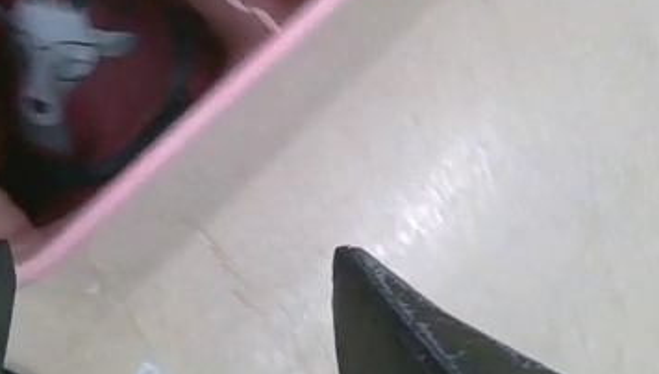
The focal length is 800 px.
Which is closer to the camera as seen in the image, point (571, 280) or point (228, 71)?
point (228, 71)

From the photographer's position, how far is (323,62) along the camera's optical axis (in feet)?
1.06

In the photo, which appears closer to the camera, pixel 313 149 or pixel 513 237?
pixel 313 149

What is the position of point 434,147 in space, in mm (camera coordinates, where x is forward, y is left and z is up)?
(340, -42, 17)

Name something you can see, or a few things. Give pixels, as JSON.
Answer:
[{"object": "rolled maroon tie", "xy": [54, 62]}]

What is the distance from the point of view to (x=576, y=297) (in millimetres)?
363

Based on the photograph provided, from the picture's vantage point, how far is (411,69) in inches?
13.26

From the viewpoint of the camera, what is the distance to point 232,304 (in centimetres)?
30.7

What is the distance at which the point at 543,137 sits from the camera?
1.178 ft

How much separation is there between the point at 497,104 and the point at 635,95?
7.0 cm

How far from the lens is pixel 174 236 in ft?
0.98

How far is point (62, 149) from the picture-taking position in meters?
0.22

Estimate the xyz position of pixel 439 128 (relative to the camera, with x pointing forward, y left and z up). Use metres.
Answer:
(0.341, -0.044, 0.025)

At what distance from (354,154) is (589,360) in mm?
137

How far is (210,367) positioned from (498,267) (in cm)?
12.8

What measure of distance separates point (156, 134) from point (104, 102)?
0.02 m

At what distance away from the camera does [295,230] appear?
0.32m

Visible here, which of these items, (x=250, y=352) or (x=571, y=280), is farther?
(x=571, y=280)
